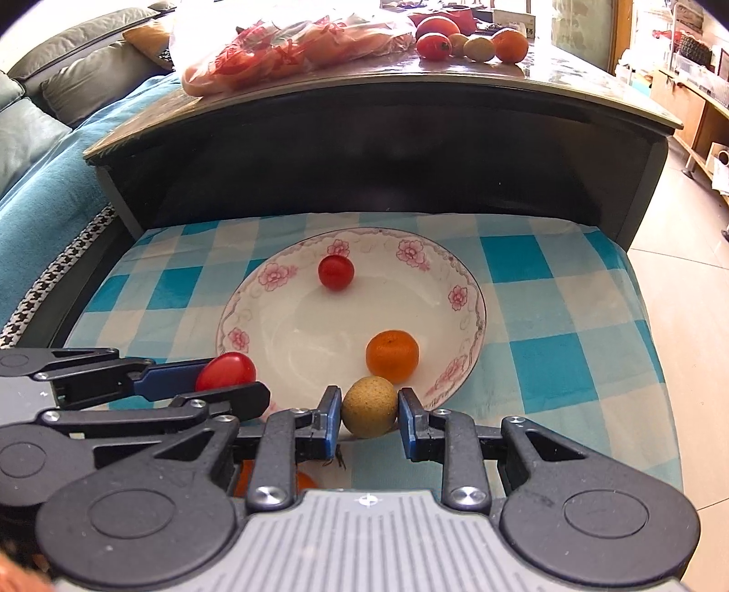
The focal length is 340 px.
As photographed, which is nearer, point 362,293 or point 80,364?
point 80,364

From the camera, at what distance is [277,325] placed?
0.830ft

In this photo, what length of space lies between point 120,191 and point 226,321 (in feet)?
0.98

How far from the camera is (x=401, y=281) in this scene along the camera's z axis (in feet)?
0.86

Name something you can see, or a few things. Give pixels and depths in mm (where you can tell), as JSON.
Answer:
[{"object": "teal-covered sofa", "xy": [49, 181]}, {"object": "small tan round fruit", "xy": [369, 405], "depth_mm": 127}, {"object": "dark counter", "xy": [364, 150], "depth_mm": 273}, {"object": "orange", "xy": [511, 44], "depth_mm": 208}]

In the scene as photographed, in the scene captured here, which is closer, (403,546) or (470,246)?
(403,546)

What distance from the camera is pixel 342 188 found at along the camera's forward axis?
31.2 centimetres

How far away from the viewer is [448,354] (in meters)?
0.21

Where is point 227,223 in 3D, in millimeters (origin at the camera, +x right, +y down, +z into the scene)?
(-162, -107, 355)

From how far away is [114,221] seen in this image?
390 millimetres

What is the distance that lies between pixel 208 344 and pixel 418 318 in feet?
0.57

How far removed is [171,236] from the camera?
36.4 cm

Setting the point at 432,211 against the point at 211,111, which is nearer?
the point at 211,111

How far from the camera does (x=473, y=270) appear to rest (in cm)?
27.2

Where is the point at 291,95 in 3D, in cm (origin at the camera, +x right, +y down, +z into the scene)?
(-6.2, -17.5, 22.2)

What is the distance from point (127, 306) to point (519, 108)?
0.42 m

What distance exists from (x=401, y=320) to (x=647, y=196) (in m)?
0.28

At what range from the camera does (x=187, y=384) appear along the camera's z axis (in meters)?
0.16
